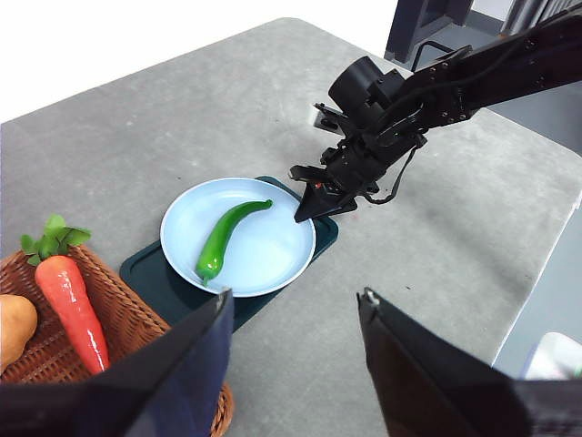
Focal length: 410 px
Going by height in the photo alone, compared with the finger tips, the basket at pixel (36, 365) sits lower.
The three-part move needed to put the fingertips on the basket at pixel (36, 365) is 26.8 cm left, 21.7 cm down and 23.0 cm forward.
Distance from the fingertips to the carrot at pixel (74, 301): 37.6 cm.
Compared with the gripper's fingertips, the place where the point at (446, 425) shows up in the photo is lower.
